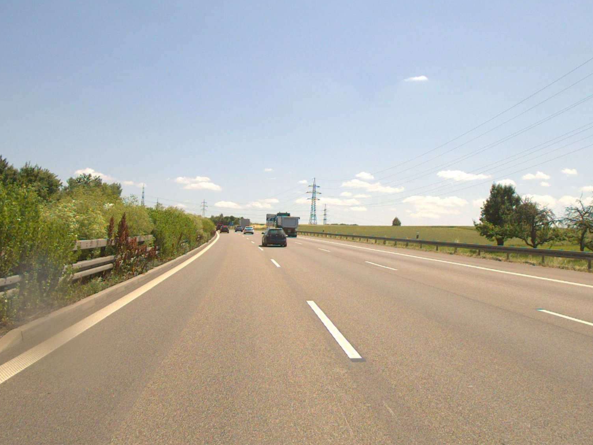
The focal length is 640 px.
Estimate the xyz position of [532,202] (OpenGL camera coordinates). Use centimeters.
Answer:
(2558, 210, -6988)

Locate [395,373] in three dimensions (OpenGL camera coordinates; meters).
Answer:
(1.04, -1.52, -6.72)

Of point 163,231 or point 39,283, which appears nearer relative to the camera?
point 39,283

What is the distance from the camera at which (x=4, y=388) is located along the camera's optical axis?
233 inches

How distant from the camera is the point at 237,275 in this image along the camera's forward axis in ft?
66.2

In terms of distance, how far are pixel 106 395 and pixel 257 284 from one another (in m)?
11.2

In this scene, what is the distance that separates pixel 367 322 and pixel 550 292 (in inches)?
290

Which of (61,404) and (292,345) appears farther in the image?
(292,345)

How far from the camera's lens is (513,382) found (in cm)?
638

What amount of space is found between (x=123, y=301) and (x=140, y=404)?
759 centimetres

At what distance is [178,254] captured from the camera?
2959 cm

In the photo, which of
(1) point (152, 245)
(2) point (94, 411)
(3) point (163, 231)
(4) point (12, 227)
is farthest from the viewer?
(3) point (163, 231)

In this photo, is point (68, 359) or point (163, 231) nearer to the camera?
point (68, 359)

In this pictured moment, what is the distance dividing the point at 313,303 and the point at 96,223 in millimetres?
6071

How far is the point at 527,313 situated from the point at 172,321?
640 centimetres

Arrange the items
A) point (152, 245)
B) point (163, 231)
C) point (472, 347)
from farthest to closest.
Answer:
point (163, 231), point (152, 245), point (472, 347)

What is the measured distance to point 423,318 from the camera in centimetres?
1073

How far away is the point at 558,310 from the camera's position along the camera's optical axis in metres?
12.0

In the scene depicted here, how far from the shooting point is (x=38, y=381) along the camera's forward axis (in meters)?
6.24

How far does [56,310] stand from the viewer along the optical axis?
10.2 meters

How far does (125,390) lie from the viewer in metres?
5.85

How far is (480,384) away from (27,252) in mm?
7143

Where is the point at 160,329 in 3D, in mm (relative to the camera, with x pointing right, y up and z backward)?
(-2030, -1513, -9395)
